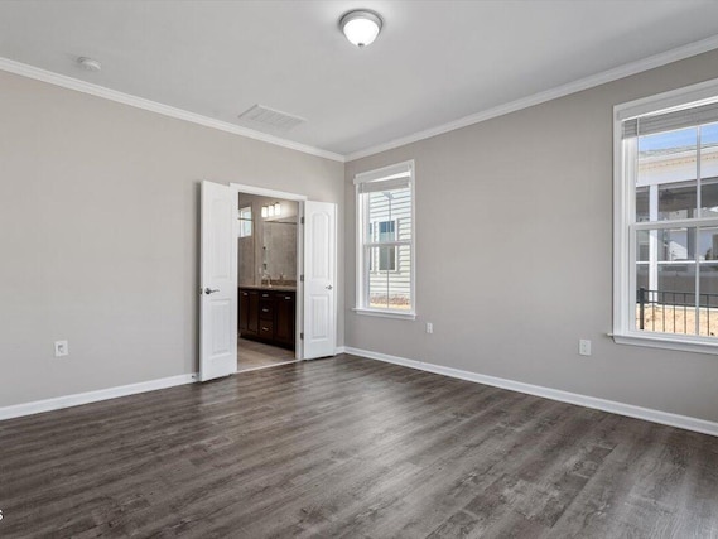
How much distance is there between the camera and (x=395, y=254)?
16.4 ft

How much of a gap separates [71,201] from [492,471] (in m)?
3.74

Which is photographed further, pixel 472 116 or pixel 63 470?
pixel 472 116

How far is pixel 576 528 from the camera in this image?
5.79 ft

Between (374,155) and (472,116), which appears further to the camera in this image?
(374,155)

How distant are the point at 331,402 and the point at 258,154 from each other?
113 inches

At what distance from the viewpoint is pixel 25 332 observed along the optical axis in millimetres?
3145

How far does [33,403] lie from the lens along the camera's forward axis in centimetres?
317

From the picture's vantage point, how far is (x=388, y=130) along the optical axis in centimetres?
456

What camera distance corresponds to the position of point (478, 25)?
103 inches

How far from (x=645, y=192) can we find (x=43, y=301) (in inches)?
189

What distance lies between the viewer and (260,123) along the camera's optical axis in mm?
4289

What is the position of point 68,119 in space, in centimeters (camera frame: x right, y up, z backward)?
(-240, 124, -337)

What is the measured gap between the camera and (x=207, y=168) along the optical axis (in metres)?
4.20

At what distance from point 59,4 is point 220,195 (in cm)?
196

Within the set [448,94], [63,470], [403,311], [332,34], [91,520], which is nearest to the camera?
[91,520]

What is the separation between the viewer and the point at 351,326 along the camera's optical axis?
5420 millimetres

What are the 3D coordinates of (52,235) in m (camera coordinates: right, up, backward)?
(-2.46, 0.27, -3.27)

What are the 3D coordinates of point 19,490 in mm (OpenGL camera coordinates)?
(-1717, -1117, -2063)

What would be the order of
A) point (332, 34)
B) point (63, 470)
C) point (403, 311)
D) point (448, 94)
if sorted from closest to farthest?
point (63, 470), point (332, 34), point (448, 94), point (403, 311)

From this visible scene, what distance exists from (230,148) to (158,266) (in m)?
1.49

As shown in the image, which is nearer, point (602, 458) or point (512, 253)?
point (602, 458)

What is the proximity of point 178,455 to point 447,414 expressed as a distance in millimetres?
1909
